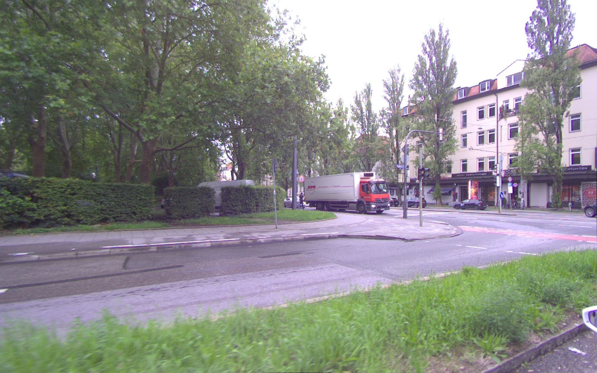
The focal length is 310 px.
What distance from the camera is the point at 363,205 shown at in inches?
1079

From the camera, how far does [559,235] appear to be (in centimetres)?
1154

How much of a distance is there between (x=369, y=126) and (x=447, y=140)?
19.0 meters

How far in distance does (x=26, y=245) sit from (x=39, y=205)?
3.16m

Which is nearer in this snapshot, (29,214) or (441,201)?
(29,214)

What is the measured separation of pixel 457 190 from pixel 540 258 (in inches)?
2182

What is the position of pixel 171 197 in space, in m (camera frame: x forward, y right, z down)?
(14.46, -6.09, 0.41)

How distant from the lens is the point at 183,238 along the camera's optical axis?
31.4 ft

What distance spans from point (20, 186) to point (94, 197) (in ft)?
6.98

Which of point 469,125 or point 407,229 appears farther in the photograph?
point 469,125

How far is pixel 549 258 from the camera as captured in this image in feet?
17.9

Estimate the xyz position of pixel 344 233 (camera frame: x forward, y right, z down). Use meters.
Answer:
(11.81, 1.69, 1.68)

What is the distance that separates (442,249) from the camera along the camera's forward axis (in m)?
8.50

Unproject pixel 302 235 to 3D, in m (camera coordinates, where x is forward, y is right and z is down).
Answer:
(10.97, 0.05, 1.61)

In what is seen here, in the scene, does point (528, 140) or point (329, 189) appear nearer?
point (329, 189)

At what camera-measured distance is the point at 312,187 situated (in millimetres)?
34363

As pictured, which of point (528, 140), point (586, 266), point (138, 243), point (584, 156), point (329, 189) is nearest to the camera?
point (586, 266)

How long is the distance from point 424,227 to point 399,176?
7.10 m

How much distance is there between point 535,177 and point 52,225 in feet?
176

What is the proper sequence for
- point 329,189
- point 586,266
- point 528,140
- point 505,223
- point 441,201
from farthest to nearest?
point 441,201, point 528,140, point 329,189, point 505,223, point 586,266

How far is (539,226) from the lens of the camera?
15098mm

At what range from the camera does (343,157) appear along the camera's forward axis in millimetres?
70599

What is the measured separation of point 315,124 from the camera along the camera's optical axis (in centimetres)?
1347
